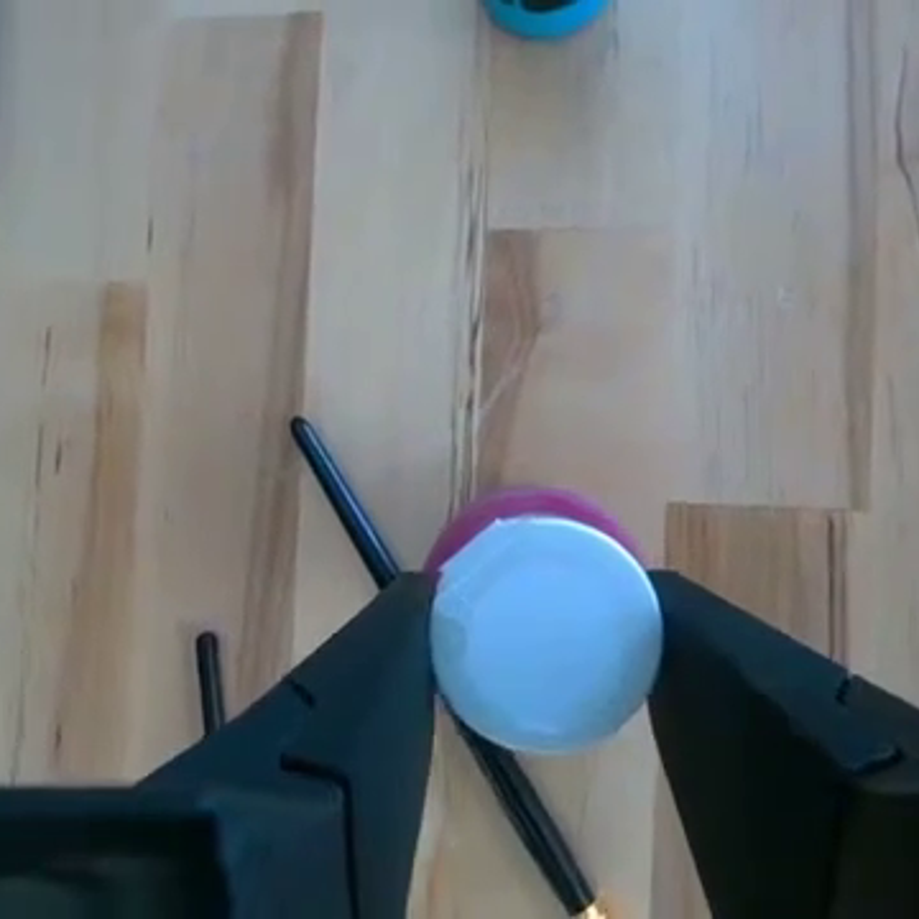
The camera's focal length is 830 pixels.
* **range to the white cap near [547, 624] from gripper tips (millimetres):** 15
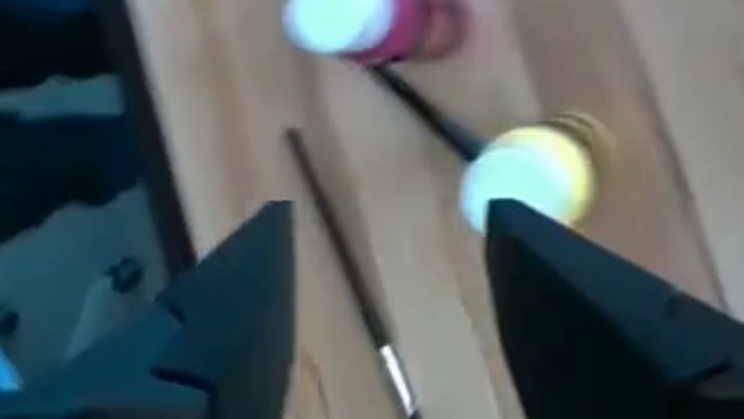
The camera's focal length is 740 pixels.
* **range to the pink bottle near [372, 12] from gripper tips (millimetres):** 120
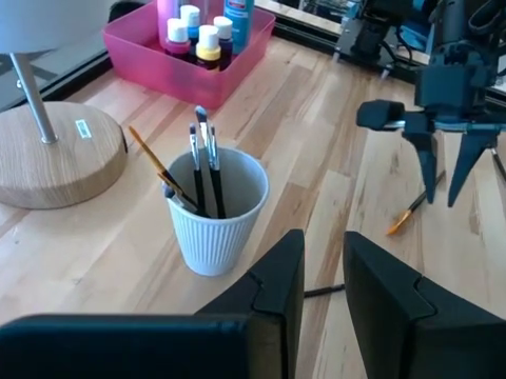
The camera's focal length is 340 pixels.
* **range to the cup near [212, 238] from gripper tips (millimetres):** 175
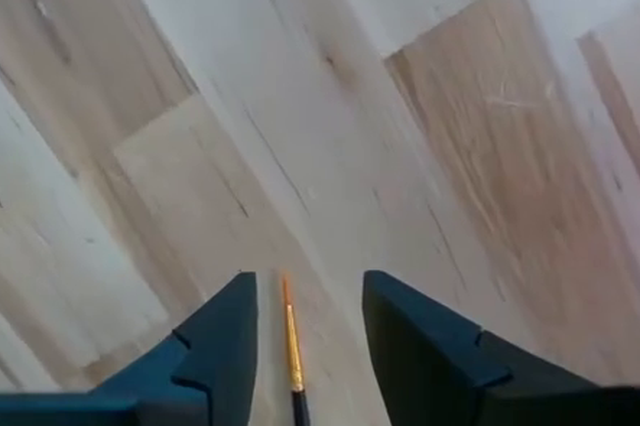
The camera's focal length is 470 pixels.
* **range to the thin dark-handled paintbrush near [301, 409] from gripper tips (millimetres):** 57
